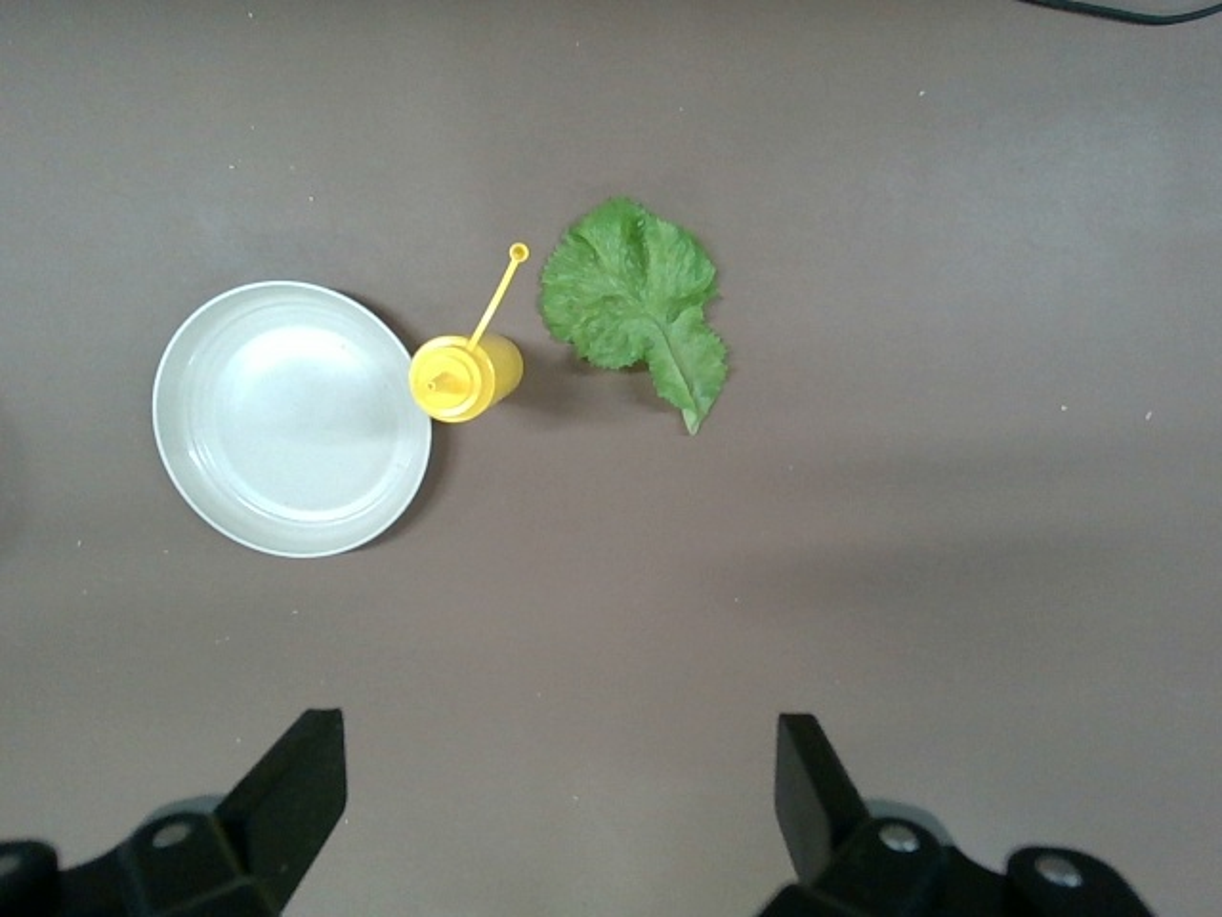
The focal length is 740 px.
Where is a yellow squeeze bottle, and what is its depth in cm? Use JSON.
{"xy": [461, 377], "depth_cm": 39.6}
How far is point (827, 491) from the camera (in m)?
0.56
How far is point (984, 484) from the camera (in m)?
0.56
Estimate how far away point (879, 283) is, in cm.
53.2
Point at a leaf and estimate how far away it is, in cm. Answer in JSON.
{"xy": [631, 277], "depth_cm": 51.4}
